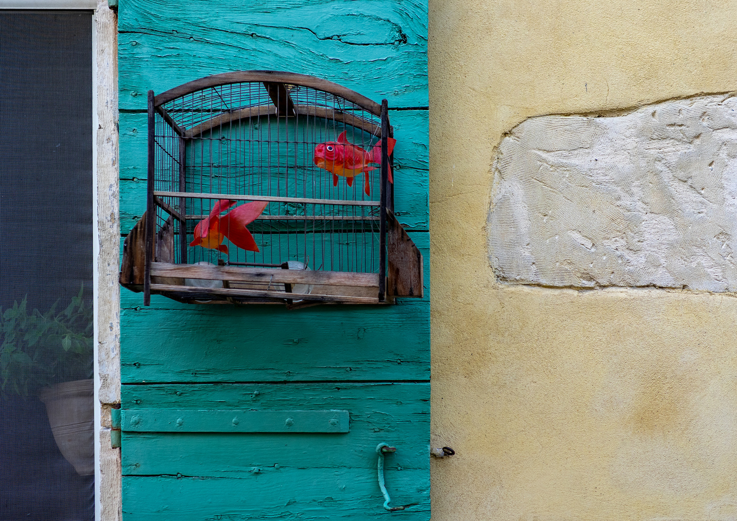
Tell me the distance from the viewpoint to the weathered wooden plank at (286, 449).
1. 102.3 cm
2. 148.8 cm
-> 1
What's the distance to the terracotta flower pot from the camera position?
1. 108.4 cm
2. 55.4 cm
-> 1
Estimate the distance between the camera and the wooden birdcage.
1. 103.3 cm
2. 212.8 cm
-> 1
I need the actual distance from point (102, 318) to the horizontal wooden batten at (264, 276), not the on-screen one.
1. 71.4 cm
2. 38.2 cm
-> 2
